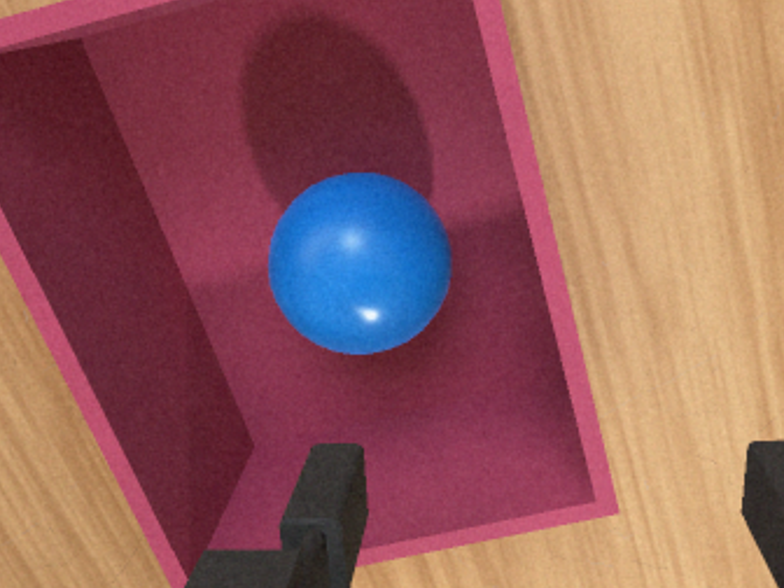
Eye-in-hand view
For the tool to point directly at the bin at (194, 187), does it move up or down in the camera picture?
Up, toward the bin at (194, 187).
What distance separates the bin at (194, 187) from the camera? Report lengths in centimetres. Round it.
25 cm.
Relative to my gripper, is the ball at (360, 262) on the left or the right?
It's left for the ball at (360, 262).
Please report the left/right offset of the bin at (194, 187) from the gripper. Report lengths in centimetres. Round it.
Just about 11 cm left.
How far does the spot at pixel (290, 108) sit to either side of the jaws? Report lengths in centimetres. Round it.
Probably 8 cm left.
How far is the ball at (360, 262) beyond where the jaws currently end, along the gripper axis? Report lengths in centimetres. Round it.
The ball at (360, 262) is 8 cm ahead.
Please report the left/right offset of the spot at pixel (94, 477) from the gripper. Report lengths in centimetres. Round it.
About 17 cm left.
